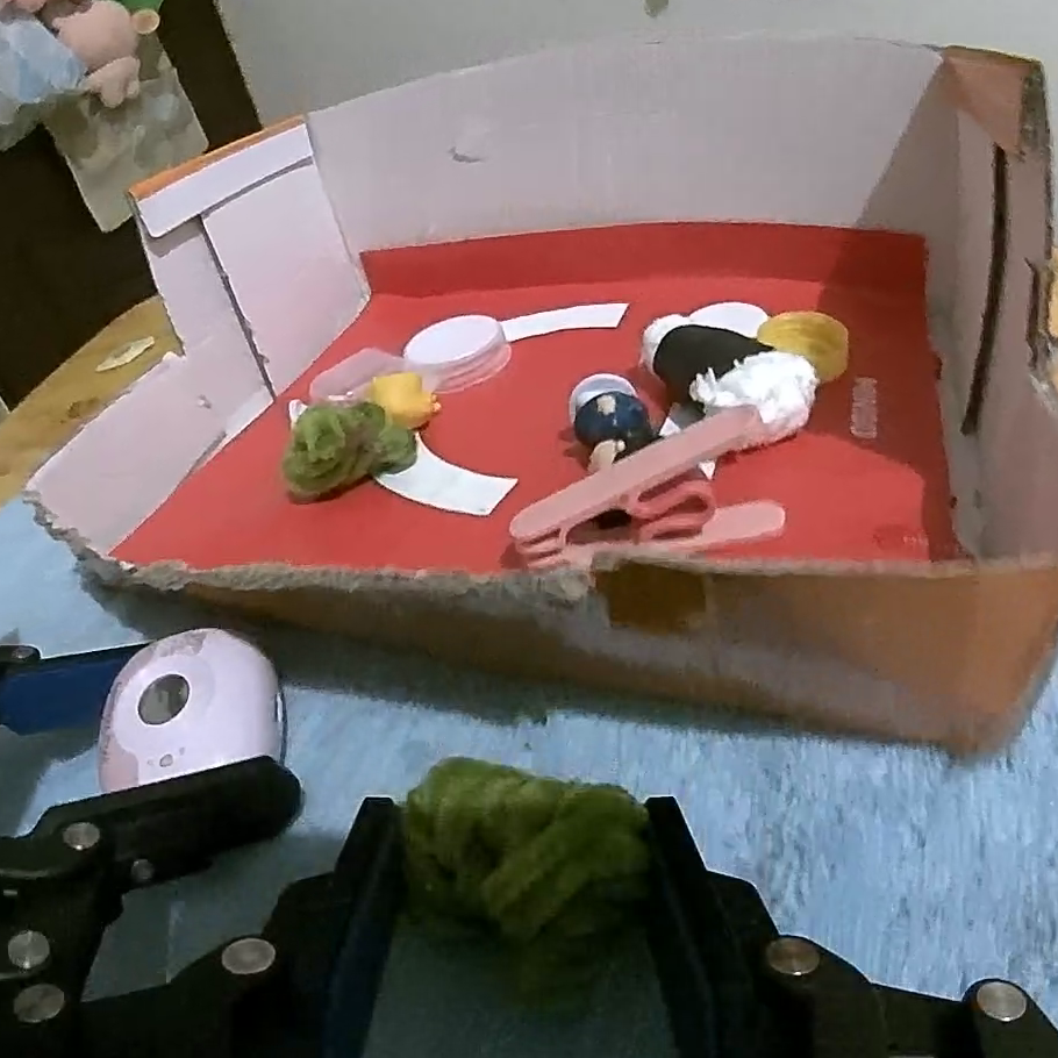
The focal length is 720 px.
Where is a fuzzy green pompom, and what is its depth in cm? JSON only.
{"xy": [342, 442], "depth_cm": 20.1}
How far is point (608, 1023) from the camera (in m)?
0.108
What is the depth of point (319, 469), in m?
0.204
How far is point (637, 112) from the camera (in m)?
0.220
